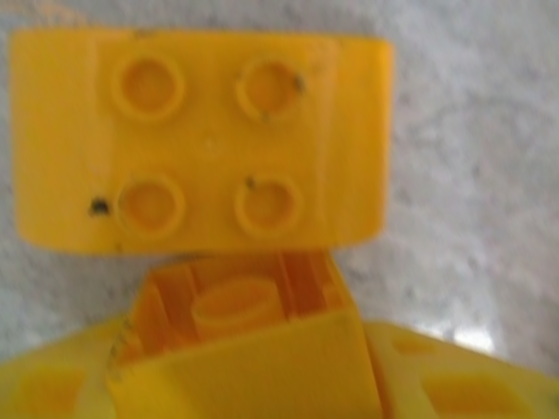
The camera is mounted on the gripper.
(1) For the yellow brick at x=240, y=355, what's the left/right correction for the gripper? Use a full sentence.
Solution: The lateral offset of the yellow brick at x=240, y=355 from the gripper fingertips is 3 mm to the left.
